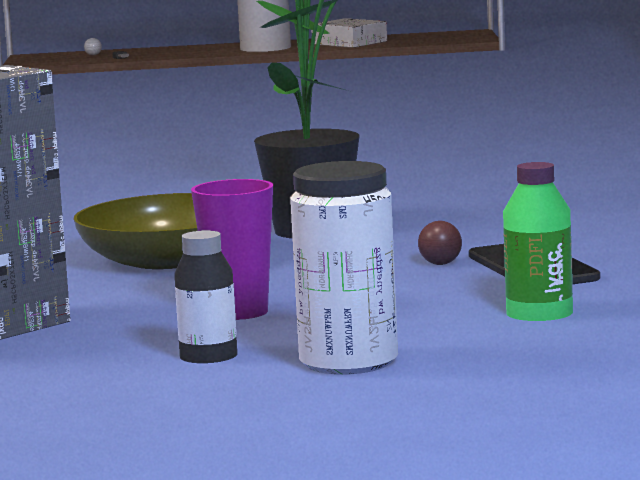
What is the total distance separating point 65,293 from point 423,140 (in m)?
0.852

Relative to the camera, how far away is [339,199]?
166.1cm

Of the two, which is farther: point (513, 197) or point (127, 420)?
point (513, 197)

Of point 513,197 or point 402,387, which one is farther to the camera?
point 513,197

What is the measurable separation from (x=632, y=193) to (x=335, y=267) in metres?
0.697

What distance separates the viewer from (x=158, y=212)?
216.8 cm

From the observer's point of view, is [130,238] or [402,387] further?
[130,238]

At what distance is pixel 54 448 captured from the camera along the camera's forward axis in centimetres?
154.9

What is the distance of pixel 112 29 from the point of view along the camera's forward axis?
3.848m

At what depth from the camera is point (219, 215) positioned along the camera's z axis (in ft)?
6.044

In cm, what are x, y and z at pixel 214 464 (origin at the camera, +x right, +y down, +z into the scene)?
(-7.0, 15.0, 149.7)

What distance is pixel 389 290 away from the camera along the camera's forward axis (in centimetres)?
169.2

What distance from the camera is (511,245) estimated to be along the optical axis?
5.953ft

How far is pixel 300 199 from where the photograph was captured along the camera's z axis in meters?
1.676

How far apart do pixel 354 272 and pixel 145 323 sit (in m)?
0.269

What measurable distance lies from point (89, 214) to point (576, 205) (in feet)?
1.610

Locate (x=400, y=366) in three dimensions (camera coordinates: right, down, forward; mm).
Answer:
(61, 96, 1706)
